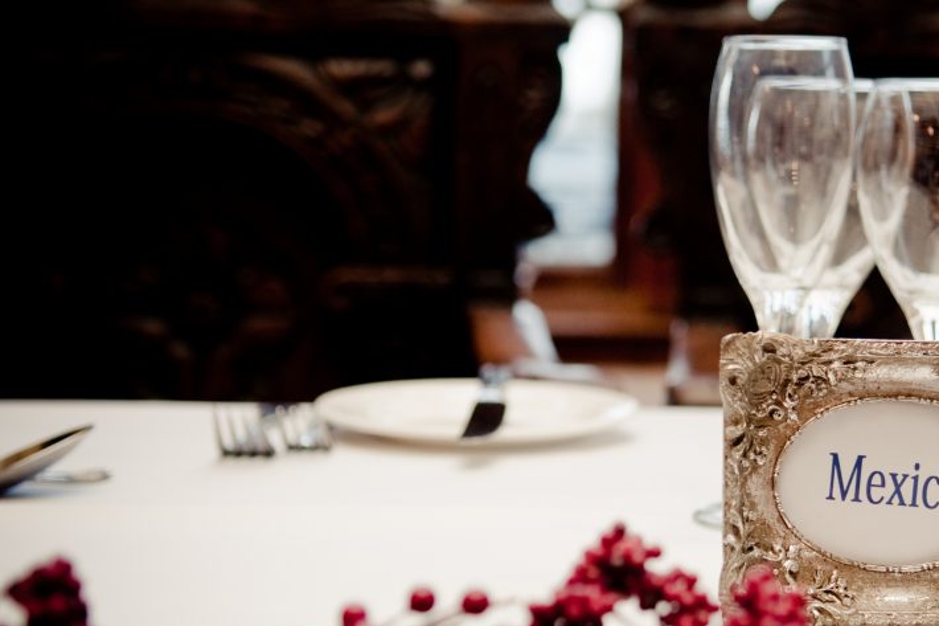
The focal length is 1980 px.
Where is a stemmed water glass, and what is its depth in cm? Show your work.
Location: (780, 174)
Opposite edges: (716, 523), (788, 36)
Apparent size = √((788 - 716)² + (523 - 36)²) = 492 px
Real size ≈ 18.3 cm
Distance from the camera = focal length · real size / apparent size = 1980 · 18.3 / 492 = 73.6 cm
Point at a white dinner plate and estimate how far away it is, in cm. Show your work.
Location: (456, 402)
Opposite edges: (316, 408), (632, 410)
Apparent size = √((632 - 316)² + (410 - 408)²) = 316 px
Real size ≈ 15.4 cm
Distance from the camera = focal length · real size / apparent size = 1980 · 15.4 / 316 = 96.5 cm
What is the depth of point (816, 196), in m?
0.726
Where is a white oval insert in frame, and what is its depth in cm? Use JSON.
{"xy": [896, 482], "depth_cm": 65.6}
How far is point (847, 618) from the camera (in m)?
0.650
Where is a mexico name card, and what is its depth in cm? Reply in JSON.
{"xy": [910, 479], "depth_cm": 65.6}
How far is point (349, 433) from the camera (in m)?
0.915
